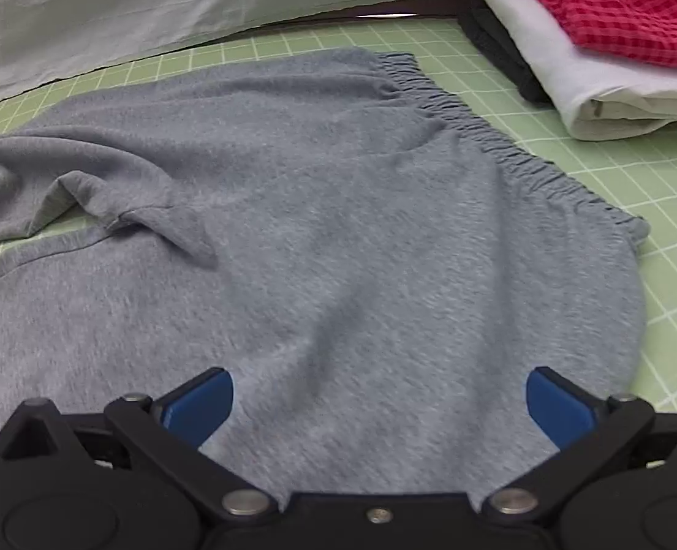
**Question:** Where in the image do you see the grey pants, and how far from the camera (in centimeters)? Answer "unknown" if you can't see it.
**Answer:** [313, 213], 28 cm

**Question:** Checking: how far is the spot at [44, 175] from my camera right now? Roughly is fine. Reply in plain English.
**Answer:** The spot at [44, 175] appears at a camera distance of 31 cm.

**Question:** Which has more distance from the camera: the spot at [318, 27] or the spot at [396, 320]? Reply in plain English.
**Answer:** Of the spot at [396, 320] and the spot at [318, 27], the camera is farther from the spot at [318, 27].

